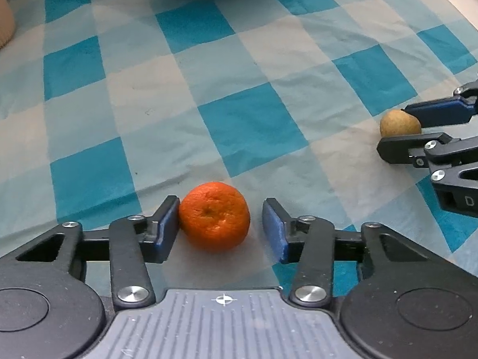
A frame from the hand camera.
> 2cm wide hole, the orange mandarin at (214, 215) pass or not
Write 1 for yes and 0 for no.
0
